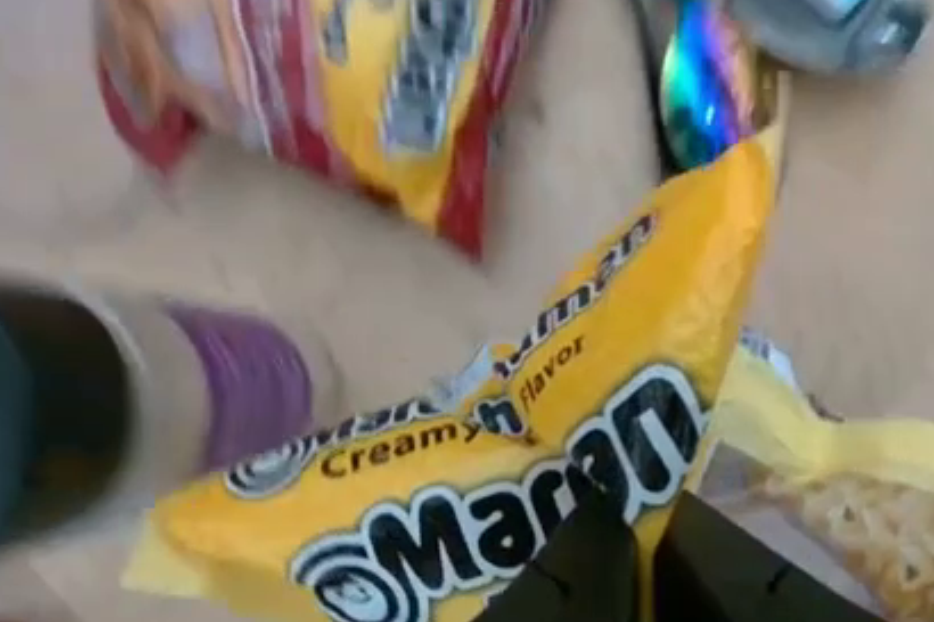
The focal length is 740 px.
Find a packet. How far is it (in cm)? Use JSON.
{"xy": [331, 60], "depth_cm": 19.7}
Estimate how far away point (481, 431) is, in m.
0.108
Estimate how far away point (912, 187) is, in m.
0.209
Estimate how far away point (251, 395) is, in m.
0.182
